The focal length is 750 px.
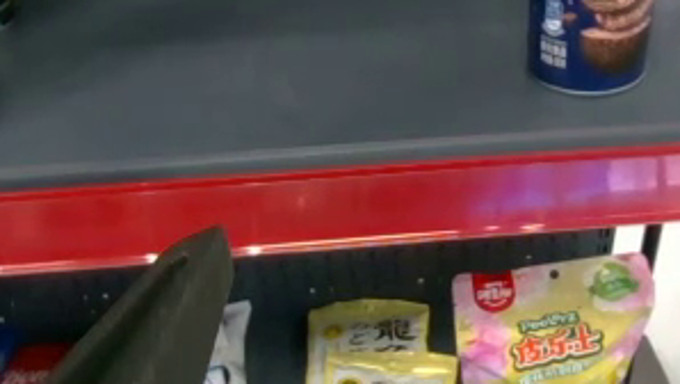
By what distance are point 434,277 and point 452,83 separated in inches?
17.57

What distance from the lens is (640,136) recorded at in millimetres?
360

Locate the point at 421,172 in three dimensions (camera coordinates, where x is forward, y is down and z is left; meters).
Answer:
(0.367, -0.009, -0.040)

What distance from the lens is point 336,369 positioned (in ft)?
2.530

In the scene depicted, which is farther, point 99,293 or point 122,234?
point 99,293

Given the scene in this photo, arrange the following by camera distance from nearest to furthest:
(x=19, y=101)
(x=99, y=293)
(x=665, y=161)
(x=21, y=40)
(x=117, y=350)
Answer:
(x=117, y=350) < (x=665, y=161) < (x=19, y=101) < (x=21, y=40) < (x=99, y=293)

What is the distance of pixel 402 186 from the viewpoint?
369 mm

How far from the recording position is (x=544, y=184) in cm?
36.4

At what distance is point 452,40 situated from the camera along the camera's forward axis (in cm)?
46.2

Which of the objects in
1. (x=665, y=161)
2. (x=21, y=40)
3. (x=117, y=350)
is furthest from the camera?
(x=21, y=40)

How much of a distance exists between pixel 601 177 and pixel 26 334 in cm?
71.3

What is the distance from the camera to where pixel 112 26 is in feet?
1.713

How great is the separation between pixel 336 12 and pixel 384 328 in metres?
0.394

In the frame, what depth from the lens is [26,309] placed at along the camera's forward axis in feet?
2.818

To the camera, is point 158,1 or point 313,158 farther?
point 158,1

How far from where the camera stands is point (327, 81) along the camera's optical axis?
43.5cm

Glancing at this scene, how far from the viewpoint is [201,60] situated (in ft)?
1.549

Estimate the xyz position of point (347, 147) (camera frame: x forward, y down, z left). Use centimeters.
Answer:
(37.1, -2.1, -0.5)

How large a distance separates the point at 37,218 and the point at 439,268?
0.517 m

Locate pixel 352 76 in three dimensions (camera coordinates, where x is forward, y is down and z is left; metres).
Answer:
(0.434, -0.064, -0.009)

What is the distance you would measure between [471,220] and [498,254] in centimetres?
44.9

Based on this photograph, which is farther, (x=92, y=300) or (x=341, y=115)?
(x=92, y=300)

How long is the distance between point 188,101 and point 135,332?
33.7 cm
